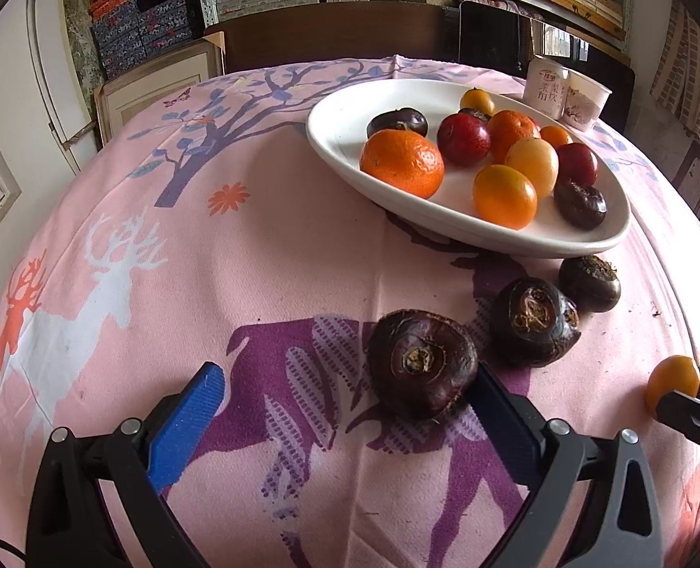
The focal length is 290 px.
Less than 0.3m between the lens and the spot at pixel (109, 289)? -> yes
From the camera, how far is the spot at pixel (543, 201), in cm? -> approx. 16.5cm
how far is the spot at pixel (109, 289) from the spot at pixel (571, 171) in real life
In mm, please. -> approx. 333mm
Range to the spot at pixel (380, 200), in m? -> approx. 0.137m
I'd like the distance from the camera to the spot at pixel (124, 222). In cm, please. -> approx. 18.0cm
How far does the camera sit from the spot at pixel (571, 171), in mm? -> approx. 161mm
